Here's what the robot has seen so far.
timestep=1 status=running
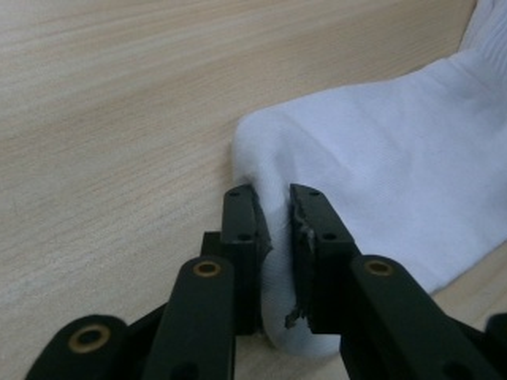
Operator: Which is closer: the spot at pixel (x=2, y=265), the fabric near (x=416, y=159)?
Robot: The spot at pixel (x=2, y=265)
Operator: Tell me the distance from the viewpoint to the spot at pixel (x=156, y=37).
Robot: Approx. 139 mm
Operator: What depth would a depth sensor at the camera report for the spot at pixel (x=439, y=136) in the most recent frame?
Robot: Approx. 152 mm
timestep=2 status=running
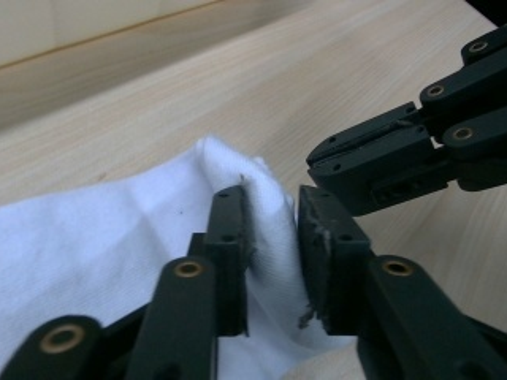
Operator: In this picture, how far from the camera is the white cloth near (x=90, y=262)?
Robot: Approx. 108 mm
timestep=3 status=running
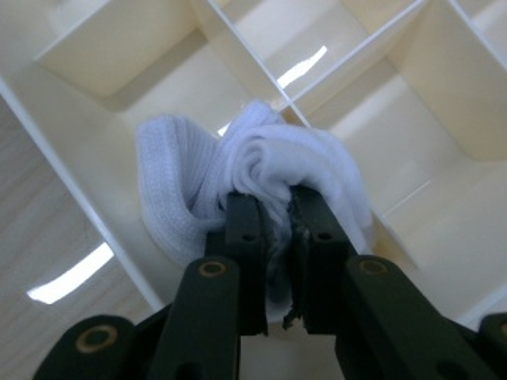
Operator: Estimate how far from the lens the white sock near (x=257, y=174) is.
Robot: Approx. 96 mm
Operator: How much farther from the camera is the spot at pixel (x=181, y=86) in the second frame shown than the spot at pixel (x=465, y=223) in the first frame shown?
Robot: 42 mm
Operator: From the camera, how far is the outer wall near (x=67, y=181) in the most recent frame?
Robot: Approx. 80 mm
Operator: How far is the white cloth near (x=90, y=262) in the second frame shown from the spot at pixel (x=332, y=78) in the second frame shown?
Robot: Approx. 180 mm
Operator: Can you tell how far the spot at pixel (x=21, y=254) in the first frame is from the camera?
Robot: Approx. 94 mm
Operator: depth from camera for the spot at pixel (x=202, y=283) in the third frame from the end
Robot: Approx. 63 mm
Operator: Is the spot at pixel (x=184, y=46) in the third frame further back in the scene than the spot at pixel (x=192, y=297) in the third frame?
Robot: Yes
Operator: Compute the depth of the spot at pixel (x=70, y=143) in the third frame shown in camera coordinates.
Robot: Approx. 93 mm
